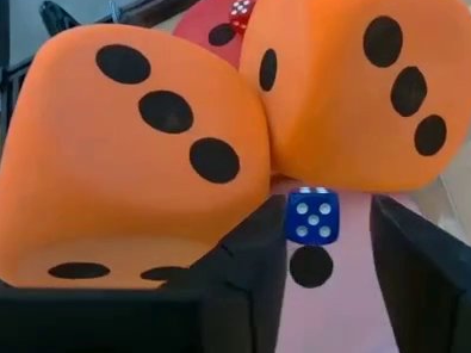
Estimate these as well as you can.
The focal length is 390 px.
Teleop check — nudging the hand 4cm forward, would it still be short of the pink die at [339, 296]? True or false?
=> false
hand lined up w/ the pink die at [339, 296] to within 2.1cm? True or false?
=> false
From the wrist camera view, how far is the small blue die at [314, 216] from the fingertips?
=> approximately 7mm
